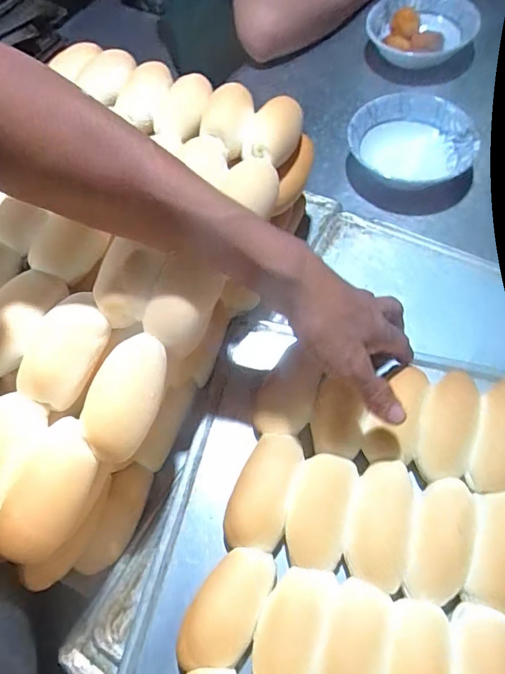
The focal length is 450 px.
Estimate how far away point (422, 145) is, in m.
0.493
